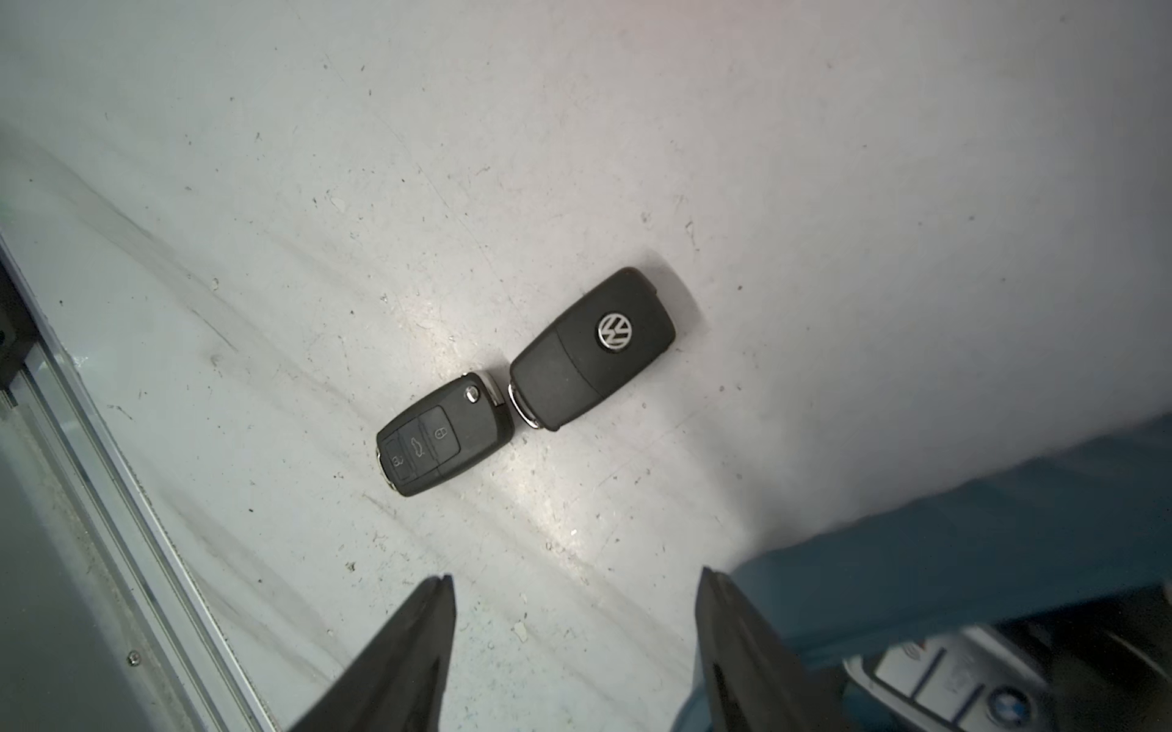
Operator: Planning a pinch grasp: is the black car key @ 608,337 narrower than the 7 cm finger gap? Reply YES or NO.
Robot: YES
Operator: How far does the black car key @ 608,337 extend at its longest? Tell me briefly.
Robot: Along its longest axis, the black car key @ 608,337 measures 6.7 cm.
Operator: What's the depth to the black car key @ 608,337? Tell me briefly.
Robot: Measured from the camera, the black car key @ 608,337 is 14.6 cm away.
